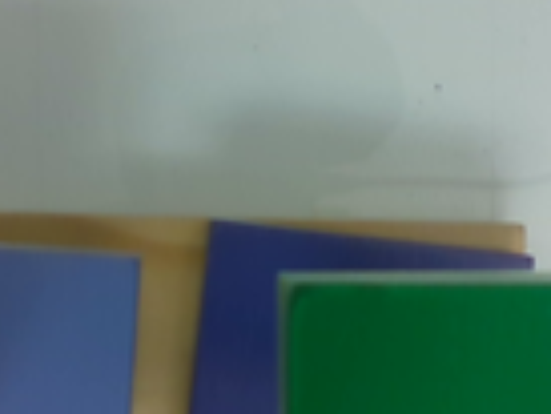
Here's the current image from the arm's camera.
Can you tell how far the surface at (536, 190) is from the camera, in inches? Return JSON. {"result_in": 13.4}
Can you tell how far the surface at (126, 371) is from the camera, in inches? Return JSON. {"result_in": 9.5}
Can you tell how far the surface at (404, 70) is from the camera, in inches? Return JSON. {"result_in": 13.3}
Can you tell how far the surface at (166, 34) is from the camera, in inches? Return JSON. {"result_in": 13.1}
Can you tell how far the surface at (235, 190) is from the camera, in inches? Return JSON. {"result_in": 13.1}
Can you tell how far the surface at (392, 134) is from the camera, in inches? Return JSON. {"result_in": 13.2}
